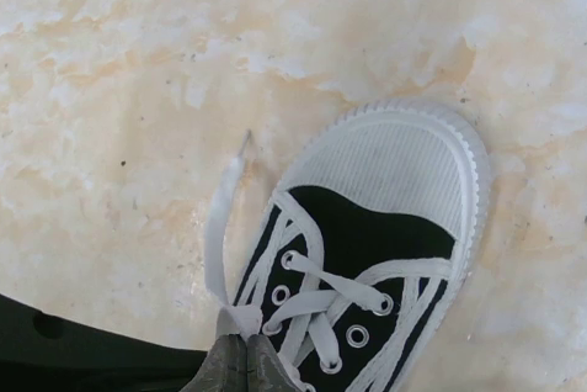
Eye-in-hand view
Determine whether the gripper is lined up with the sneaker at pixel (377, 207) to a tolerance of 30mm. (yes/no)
No
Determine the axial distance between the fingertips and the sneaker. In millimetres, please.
In the pointing direction, the distance still to close between the jaws and the sneaker is 76mm.
